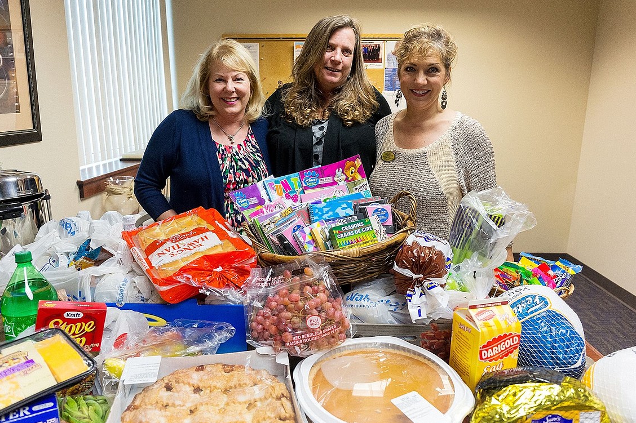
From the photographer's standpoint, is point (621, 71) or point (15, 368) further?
point (621, 71)

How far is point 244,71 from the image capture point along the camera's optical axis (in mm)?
1599

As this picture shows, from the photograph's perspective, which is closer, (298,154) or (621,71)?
(298,154)

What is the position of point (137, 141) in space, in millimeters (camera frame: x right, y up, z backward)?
(-1651, 641, -4008)

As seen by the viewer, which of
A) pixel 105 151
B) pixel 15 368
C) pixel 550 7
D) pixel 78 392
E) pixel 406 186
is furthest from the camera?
pixel 550 7

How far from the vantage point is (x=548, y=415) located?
2.26 feet

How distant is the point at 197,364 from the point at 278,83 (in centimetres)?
360

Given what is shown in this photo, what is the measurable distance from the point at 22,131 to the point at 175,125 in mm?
968

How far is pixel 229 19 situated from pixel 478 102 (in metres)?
2.47

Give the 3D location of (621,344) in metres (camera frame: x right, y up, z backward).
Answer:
(2.00, -0.88, -2.90)

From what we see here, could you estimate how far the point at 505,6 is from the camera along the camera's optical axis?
4.00 metres

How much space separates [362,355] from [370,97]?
1.20 metres

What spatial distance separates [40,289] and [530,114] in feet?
14.2

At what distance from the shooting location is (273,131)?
174 centimetres

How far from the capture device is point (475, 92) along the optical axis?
4174 millimetres

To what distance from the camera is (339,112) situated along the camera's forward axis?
1.73m

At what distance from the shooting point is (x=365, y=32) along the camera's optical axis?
4.04 metres

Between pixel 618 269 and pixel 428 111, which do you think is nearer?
pixel 428 111

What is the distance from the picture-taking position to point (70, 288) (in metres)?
1.09

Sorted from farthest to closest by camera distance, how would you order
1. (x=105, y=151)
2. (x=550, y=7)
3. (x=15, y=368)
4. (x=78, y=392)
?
(x=550, y=7)
(x=105, y=151)
(x=78, y=392)
(x=15, y=368)

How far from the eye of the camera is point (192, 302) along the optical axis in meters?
1.01

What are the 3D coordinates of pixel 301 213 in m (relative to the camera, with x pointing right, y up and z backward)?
(-0.04, 0.00, -1.16)

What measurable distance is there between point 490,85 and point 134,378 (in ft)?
13.7
